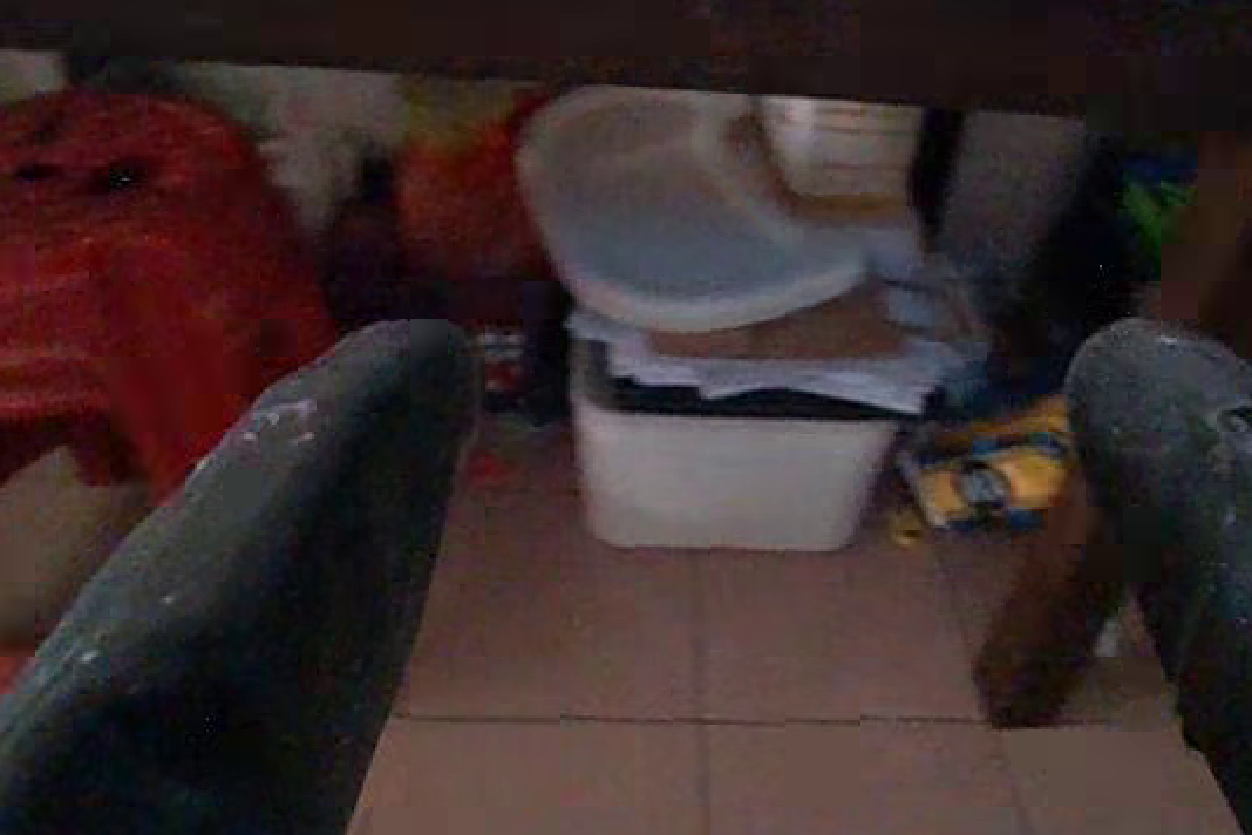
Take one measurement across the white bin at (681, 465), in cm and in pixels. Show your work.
True size: about 31.2 cm
Edges: (577, 440), (864, 509)
Apparent size = sqrt((864 - 577)^2 + (509 - 440)^2) = 295 px
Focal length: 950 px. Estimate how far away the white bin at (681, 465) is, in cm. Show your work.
Distance from the camera = focal length * true size / apparent size = 950 * 31.2 / 295 = 100.5 cm
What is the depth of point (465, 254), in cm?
104.3
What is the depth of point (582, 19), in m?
0.45
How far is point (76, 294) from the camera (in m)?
0.57
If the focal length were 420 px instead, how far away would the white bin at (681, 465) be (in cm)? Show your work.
Distance from the camera = focal length * true size / apparent size = 420 * 31.2 / 295 = 44.4 cm
